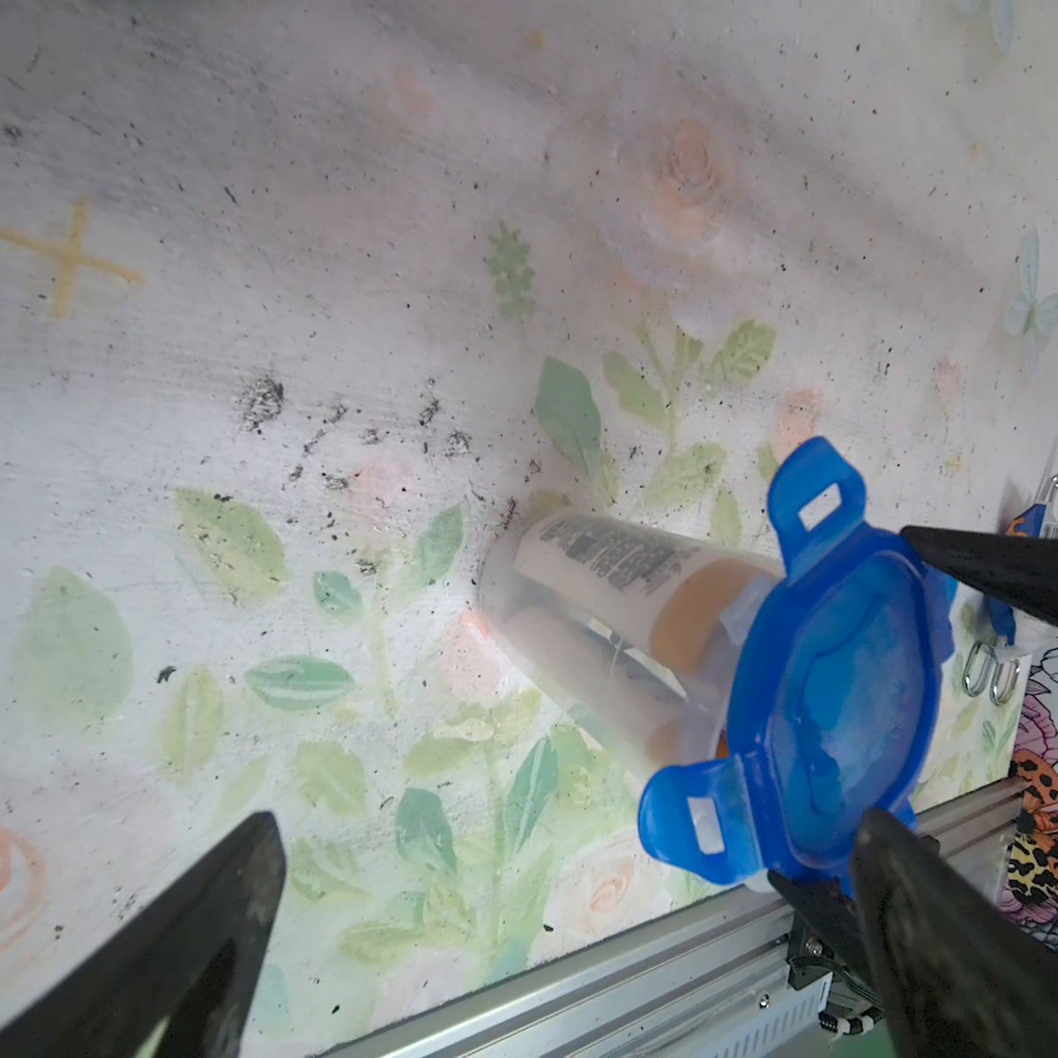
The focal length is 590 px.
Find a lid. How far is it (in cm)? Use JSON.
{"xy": [849, 644], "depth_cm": 14.9}
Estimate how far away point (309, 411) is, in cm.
20.6
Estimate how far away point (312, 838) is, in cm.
22.9
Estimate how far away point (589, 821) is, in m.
0.308
